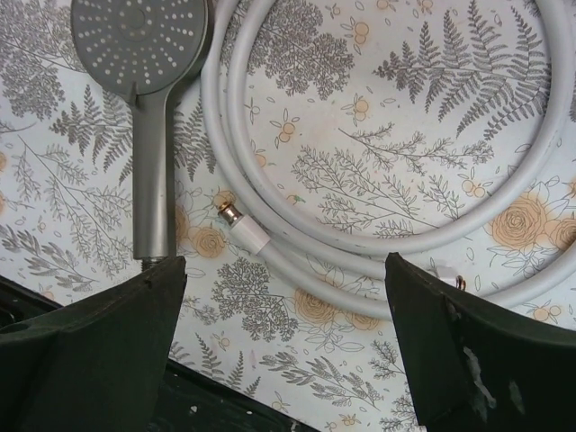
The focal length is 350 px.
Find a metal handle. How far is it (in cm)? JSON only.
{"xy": [153, 164], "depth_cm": 27.1}
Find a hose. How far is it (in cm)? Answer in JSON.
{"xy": [338, 247], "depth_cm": 28.4}
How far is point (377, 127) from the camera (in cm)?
28.2
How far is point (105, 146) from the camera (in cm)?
30.9
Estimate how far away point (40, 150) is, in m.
0.317
